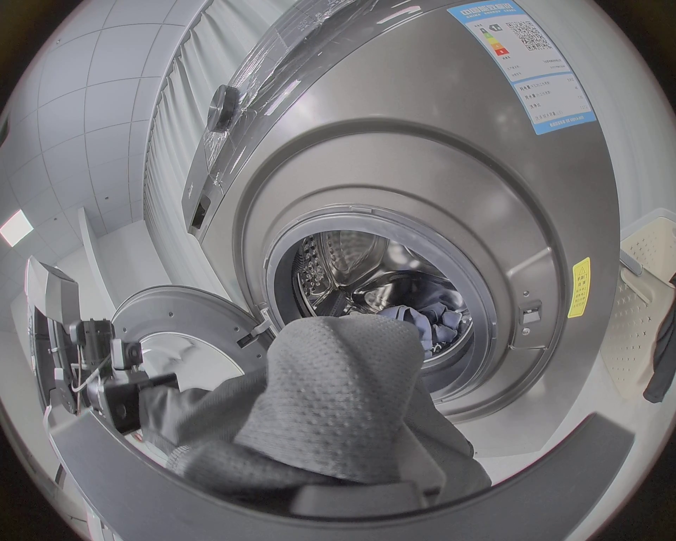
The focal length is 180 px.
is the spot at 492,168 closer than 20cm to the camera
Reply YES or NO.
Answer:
YES
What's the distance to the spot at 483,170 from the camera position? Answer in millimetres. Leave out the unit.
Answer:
93
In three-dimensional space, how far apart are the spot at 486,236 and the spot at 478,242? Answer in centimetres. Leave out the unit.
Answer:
0.8
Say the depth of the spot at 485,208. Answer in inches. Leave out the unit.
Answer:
4.1
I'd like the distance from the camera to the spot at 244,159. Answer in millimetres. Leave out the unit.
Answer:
174
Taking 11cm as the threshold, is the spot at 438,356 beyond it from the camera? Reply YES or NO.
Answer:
YES
